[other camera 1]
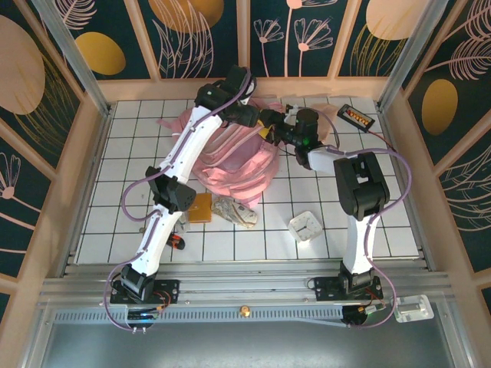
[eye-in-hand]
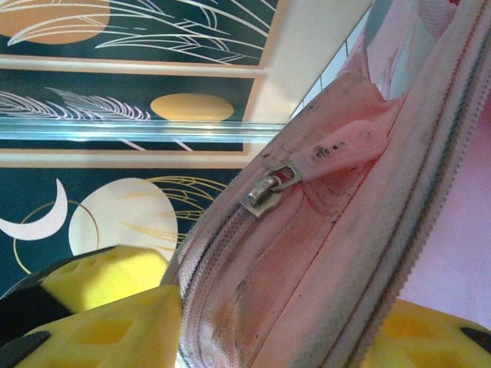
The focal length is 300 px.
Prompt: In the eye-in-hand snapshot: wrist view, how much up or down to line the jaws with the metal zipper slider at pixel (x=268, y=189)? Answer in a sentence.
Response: To bring the jaws onto the metal zipper slider at pixel (x=268, y=189) vertically in the wrist view, the gripper should travel 1.2 in up.

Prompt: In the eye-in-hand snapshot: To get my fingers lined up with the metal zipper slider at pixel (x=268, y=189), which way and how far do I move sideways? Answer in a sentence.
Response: The TCP must translate sideways to align with the metal zipper slider at pixel (x=268, y=189), by 0.2 in to the right.

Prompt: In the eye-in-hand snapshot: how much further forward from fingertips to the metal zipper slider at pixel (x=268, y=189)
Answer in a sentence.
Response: Depth-wise, along the approach, the metal zipper slider at pixel (x=268, y=189) lies in front of the fingers by 0.6 in.

